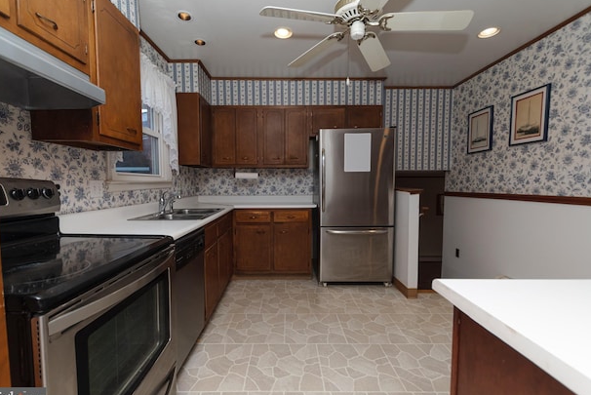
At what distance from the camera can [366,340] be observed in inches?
76.6

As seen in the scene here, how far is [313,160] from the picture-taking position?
354 cm

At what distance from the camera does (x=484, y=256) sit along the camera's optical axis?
9.86 ft

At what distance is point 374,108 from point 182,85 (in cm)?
235

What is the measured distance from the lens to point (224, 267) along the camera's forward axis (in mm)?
2652

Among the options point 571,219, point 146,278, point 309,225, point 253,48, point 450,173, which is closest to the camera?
point 146,278

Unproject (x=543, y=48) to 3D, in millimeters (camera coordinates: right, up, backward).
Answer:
(2247, 1351, -2425)

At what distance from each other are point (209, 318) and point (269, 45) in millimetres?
2581

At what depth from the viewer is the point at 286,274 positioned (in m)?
3.19

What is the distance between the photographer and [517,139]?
106 inches

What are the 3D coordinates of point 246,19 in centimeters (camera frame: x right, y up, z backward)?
(-41, 147, -217)

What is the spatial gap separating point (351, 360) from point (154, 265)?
4.62ft

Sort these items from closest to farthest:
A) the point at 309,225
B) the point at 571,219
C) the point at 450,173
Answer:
the point at 571,219, the point at 309,225, the point at 450,173

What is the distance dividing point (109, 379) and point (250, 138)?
288cm

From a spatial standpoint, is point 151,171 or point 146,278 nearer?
point 146,278

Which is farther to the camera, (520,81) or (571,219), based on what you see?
(520,81)

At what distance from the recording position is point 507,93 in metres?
2.82

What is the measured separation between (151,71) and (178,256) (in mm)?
1729

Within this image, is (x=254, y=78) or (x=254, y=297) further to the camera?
(x=254, y=78)

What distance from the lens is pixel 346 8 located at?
1552 mm

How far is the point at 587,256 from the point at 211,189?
382 centimetres

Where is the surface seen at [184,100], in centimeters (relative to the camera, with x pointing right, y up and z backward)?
(-123, 106, -286)

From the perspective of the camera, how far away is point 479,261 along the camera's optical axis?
3.08 metres
